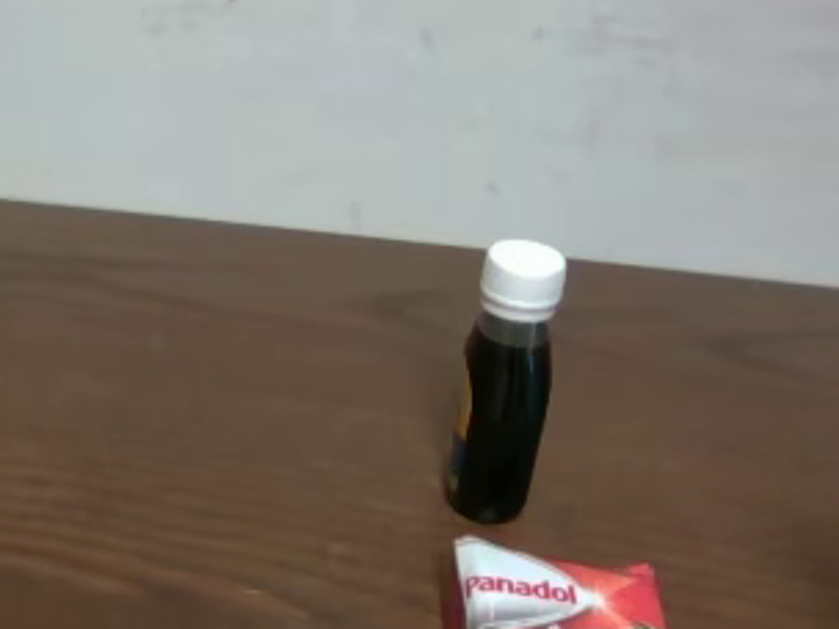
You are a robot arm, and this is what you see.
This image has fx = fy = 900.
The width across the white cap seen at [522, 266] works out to 1.1 in.
